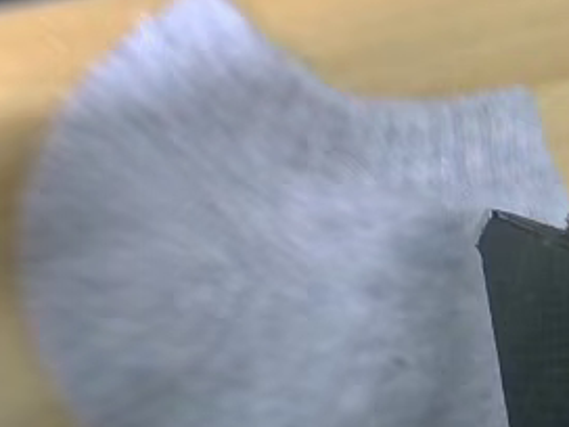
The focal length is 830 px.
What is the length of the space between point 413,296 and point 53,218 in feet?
0.17

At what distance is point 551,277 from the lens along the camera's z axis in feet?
0.32

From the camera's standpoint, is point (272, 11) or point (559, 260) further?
point (272, 11)

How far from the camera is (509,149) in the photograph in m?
0.14

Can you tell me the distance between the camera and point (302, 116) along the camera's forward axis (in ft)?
0.41

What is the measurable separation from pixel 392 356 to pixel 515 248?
24 mm

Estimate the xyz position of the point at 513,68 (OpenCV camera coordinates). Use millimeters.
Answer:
(39, -25, 148)

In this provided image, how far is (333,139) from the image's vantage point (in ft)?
0.42

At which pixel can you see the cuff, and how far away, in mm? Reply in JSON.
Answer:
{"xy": [457, 147], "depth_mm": 134}

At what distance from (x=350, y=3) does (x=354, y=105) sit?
0.074 ft

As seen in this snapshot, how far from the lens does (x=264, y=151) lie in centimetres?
12.3

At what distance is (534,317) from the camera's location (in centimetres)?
9.8

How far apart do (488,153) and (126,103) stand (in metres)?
0.06

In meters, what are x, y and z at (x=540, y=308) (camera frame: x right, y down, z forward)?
(0.028, 0.011, 0.098)

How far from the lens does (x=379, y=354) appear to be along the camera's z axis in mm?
117

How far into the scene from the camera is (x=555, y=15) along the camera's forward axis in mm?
154
